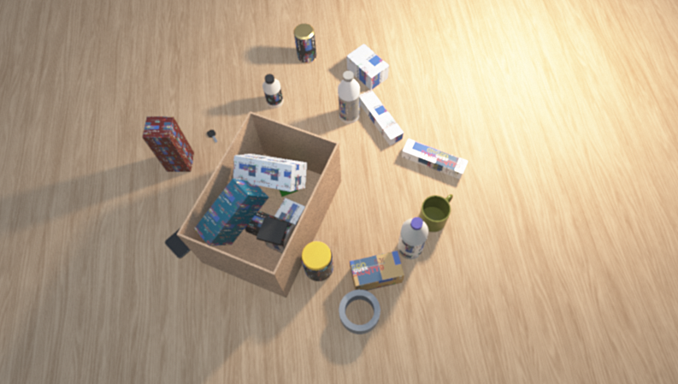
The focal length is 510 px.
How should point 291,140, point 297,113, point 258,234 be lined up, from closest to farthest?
point 258,234 < point 291,140 < point 297,113

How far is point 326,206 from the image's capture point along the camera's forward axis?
1.433 metres

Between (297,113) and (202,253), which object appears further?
(297,113)

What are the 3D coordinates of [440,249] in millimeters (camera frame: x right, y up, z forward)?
(284, -160, 1409)

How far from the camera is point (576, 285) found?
1353 mm

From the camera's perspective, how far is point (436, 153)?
4.917 ft

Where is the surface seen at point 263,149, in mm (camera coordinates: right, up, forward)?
(-226, 129, 1528)

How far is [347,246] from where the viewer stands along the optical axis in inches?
55.95

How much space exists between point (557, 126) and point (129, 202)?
132.2 centimetres

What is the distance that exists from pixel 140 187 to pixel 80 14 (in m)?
0.773

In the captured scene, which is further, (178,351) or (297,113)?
(297,113)

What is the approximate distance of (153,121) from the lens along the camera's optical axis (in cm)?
138.6

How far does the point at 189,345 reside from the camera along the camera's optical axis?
4.323 feet

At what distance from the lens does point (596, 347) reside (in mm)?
1282

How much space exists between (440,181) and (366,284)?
1.327 feet

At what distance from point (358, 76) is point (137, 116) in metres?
0.723

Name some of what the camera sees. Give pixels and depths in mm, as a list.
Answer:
- mug (435, 212): 1453 mm
- tile (272, 231): 1291 mm
- jar (317, 261): 1291 mm
- bottle (273, 91): 1556 mm

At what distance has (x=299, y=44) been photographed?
1.624 meters
